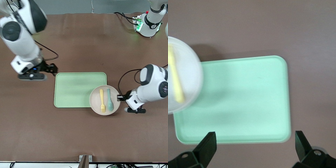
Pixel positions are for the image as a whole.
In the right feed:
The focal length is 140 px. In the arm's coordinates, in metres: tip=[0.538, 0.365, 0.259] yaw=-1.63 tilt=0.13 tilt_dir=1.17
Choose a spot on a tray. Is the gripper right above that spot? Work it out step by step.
Tray: at (243, 101)
Spot straight below the gripper: (270, 97)
Gap right in the image: about -0.085 m
Gap up in the image: about -0.012 m
Image right, in the arm's axes = (cos(yaw), sin(yaw)) = (cos(-1.63), sin(-1.63)) = (-0.059, -0.998)
Image up, in the arm's axes = (-sin(yaw), cos(yaw)) = (0.998, -0.059)
Move = gap right * image right + gap up * image up = -0.085 * (-0.059, -0.998) + (-0.012) * (0.998, -0.059) = (-0.007, 0.086) m
New position = tip + move = (0.538, 0.365) + (-0.007, 0.086) = (0.531, 0.451) m
Length of the move = sqrt((-0.007)^2 + 0.086^2) = 0.086 m
Lined up (within 0.02 m)? 0.086 >= 0.02, so no
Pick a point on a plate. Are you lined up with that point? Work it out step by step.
Plate: at (185, 75)
Spot straight below the gripper: (270, 97)
Gap right in the image: about -0.247 m
Gap up in the image: about 0.074 m
Image right, in the arm's axes = (cos(yaw), sin(yaw)) = (cos(-1.63), sin(-1.63)) = (-0.059, -0.998)
Image up, in the arm's axes = (-sin(yaw), cos(yaw)) = (0.998, -0.059)
Move = gap right * image right + gap up * image up = -0.247 * (-0.059, -0.998) + 0.074 * (0.998, -0.059) = (0.088, 0.242) m
New position = tip + move = (0.538, 0.365) + (0.088, 0.242) = (0.626, 0.607) m
Length of the move = sqrt(0.088^2 + 0.242^2) = 0.258 m
Lined up (within 0.02 m)? 0.258 >= 0.02, so no
